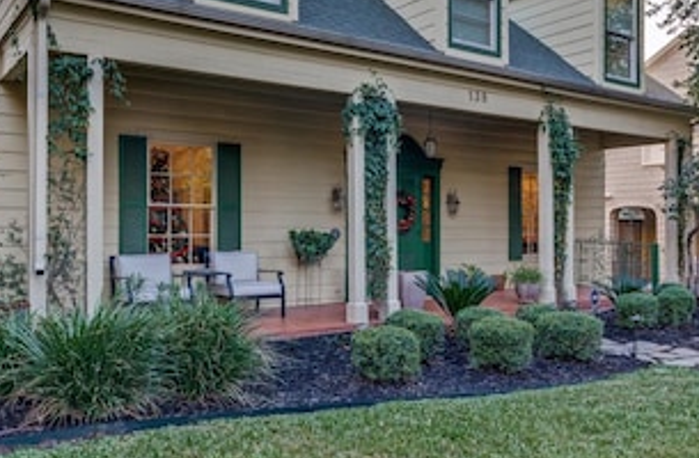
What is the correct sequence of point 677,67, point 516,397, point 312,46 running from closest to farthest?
1. point 516,397
2. point 312,46
3. point 677,67

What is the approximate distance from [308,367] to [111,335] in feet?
5.94

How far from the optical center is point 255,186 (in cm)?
810

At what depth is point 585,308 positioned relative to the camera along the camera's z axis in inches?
366

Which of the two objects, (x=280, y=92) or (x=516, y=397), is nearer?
(x=516, y=397)

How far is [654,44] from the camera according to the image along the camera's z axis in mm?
17588

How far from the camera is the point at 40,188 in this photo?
5.16 m

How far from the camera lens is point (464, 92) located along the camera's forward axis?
8177mm

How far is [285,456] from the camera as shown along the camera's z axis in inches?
123

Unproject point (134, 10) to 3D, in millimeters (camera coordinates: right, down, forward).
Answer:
(-1948, -1967, 5502)

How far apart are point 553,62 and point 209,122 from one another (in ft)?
18.8

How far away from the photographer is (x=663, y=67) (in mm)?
17467

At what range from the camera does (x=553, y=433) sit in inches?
143

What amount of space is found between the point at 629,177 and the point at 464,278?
12.2m

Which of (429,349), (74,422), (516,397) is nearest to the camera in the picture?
(74,422)

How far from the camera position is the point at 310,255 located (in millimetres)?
8447

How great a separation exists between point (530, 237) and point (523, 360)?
6.43 m

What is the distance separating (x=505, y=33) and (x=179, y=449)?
7486 mm

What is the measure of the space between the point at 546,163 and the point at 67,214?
6217mm

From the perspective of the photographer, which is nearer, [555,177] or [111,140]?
[111,140]

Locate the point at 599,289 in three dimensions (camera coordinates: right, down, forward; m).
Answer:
(3.39, 0.83, 9.02)

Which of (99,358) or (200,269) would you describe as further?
(200,269)

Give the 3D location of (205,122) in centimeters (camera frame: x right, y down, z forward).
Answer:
(-182, -133, 769)
